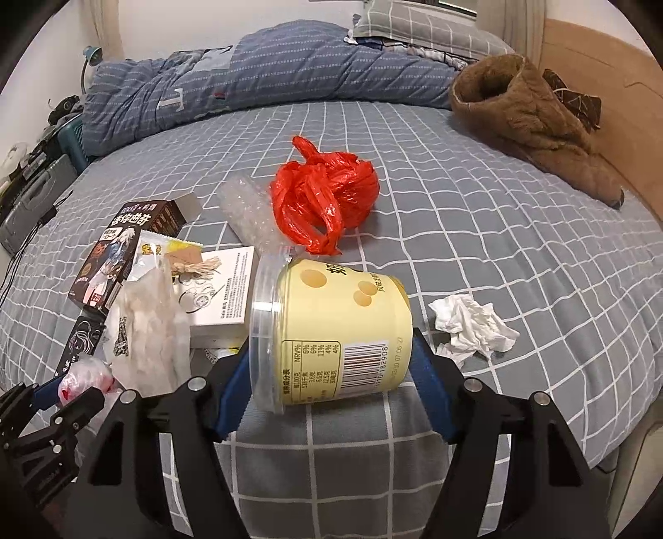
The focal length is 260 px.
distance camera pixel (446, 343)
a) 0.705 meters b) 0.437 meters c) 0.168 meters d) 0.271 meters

c

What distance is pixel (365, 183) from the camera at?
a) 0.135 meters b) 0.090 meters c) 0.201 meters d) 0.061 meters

c

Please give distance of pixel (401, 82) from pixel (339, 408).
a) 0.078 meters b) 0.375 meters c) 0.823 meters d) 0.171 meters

c

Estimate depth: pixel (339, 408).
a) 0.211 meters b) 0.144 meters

b

